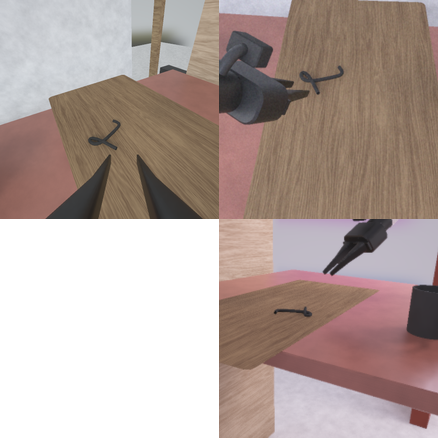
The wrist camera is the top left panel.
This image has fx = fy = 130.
**Tell me how far it is between the point at (x=148, y=218) and the point at (x=32, y=101). Measure in millimetres. No need to be exact.**
Approx. 703 millimetres

**For this image, determine the depth of the point at (x=148, y=218). Measure in millimetres. No need to be exact.**
Approx. 152 millimetres

**At what distance from the camera does the point at (x=179, y=91) appear? Measure in millimetres. No need to be exact.**
Approx. 369 millimetres

**What's the distance to the point at (x=25, y=190) from the camera position? Measure in millimetres. No need to be exact.**
Approx. 205 millimetres

**For my depth test, please say which of the point at (x=32, y=101) and the point at (x=5, y=189) is the farther object.**
The point at (x=32, y=101)

**If I'm looking through this camera, how far away is the point at (x=162, y=89)? Measure in millimetres. No need to be exact.**
Approx. 394 millimetres

**How far does the point at (x=95, y=153) lie from the point of view of this shot? Measure in millimetres. No need to be exact.**
Approx. 238 millimetres

